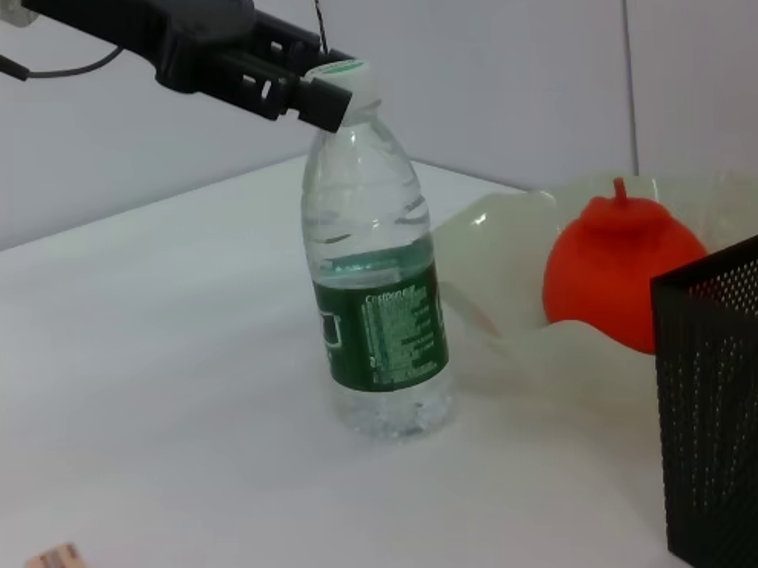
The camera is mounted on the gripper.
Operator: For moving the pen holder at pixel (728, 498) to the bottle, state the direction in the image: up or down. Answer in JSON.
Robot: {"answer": "up"}
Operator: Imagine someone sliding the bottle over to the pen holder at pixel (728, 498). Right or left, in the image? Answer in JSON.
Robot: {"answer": "right"}
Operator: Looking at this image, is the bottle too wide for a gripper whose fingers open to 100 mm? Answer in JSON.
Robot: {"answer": false}
